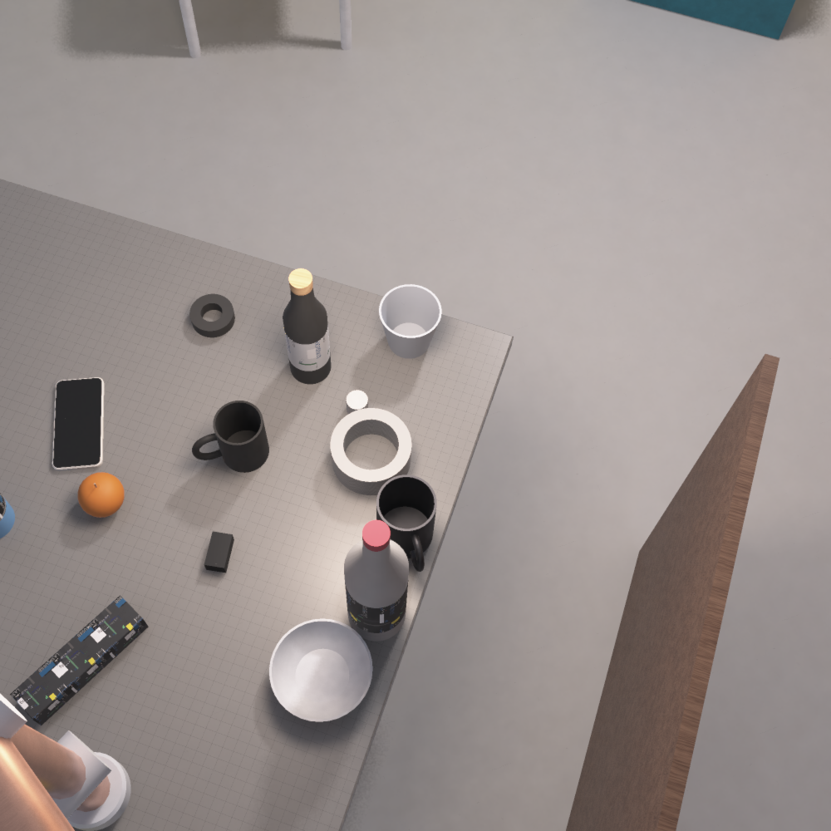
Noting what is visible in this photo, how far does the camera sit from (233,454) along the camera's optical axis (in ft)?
4.824

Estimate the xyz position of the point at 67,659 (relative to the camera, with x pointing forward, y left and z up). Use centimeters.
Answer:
(136.3, 43.3, -30.4)

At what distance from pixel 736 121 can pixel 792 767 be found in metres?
1.542

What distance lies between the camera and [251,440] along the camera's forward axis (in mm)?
1446

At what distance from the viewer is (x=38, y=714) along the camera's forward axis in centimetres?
133.3

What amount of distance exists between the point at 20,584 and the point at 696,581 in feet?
2.931

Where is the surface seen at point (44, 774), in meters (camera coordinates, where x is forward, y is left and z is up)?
(0.998, 0.338, -0.328)

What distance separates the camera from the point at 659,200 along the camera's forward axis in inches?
102.16

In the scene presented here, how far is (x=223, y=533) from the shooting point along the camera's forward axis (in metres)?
1.462

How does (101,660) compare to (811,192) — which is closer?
(101,660)

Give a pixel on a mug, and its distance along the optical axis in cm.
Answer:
(408, 511), 150.2 cm

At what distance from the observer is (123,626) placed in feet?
4.540

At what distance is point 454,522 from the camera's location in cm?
221.8

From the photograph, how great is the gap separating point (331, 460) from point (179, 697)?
370 mm

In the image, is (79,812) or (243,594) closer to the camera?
(79,812)

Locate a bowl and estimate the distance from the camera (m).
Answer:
(321, 670), 1.401 m

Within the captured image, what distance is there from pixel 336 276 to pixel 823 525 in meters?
1.169

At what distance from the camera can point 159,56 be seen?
9.022ft

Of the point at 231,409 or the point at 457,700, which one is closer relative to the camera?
the point at 231,409
